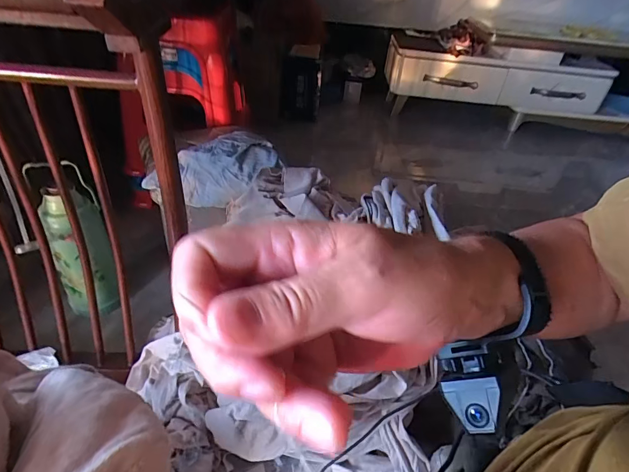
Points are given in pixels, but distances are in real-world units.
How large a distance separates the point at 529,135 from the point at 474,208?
1.250 feet

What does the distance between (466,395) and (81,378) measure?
213 millimetres

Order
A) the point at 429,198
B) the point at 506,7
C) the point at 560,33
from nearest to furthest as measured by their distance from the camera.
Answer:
1. the point at 429,198
2. the point at 506,7
3. the point at 560,33

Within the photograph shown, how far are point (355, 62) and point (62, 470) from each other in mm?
1678

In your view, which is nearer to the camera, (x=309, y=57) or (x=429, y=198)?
(x=429, y=198)

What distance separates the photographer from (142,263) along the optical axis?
1.018 m

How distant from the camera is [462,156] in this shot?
5.999 ft

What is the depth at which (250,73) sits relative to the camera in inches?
53.99

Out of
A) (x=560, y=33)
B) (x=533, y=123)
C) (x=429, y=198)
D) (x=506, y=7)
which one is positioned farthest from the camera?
(x=533, y=123)

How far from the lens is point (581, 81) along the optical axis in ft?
5.121

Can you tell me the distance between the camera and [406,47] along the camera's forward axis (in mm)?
1416

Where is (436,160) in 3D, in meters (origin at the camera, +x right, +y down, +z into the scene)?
(0.582, -0.361, 1.850)

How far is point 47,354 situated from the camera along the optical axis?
725 millimetres

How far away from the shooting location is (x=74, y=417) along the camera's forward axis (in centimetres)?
18.8

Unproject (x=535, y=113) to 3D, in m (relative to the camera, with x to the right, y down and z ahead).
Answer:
(0.927, -0.513, 1.623)

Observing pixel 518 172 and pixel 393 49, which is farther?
pixel 518 172

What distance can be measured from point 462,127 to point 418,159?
0.247 m

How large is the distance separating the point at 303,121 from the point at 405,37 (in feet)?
1.589

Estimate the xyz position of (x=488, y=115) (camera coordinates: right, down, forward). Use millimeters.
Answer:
(720, -498, 1597)

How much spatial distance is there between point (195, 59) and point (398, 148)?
1049 millimetres

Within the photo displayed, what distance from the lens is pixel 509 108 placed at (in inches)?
62.01

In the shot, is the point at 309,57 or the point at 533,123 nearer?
the point at 309,57

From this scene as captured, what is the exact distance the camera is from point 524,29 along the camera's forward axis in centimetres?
131.1
